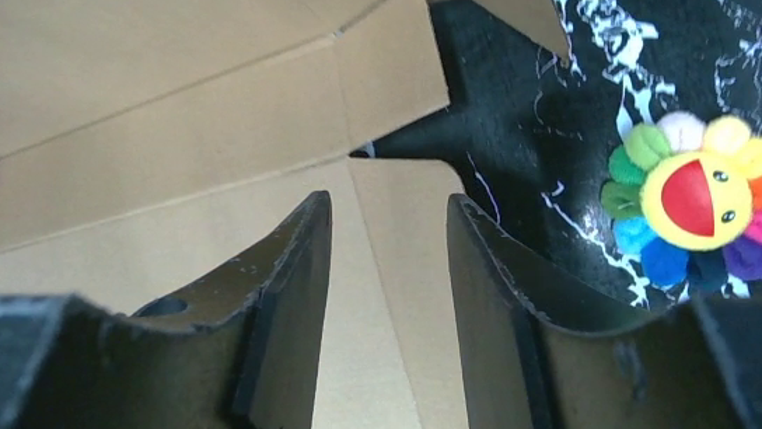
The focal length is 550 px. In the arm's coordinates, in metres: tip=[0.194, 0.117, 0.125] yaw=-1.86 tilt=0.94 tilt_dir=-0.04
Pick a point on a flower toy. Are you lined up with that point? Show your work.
Flower toy: pixel (698, 201)
Spot straight below the gripper: (470, 184)
Offset right in the image ≈ 0.094 m
Offset up in the image ≈ -0.004 m
Image right, in the arm's axes = (cos(yaw), sin(yaw)) = (cos(-1.86), sin(-1.86)) = (-0.285, -0.958)
Image up, in the arm's axes = (-sin(yaw), cos(yaw)) = (0.958, -0.285)
Move = offset right × image right + offset up × image up = 0.094 × (-0.285, -0.958) + (-0.004) × (0.958, -0.285) = (-0.031, -0.089) m
Target = tip + move = (0.194, 0.117) + (-0.031, -0.089) = (0.163, 0.028) m
Length of the move = √((-0.031)² + (-0.089)²) = 0.094 m
Lined up (within 0.02 m)? 0.094 ≥ 0.02, so no
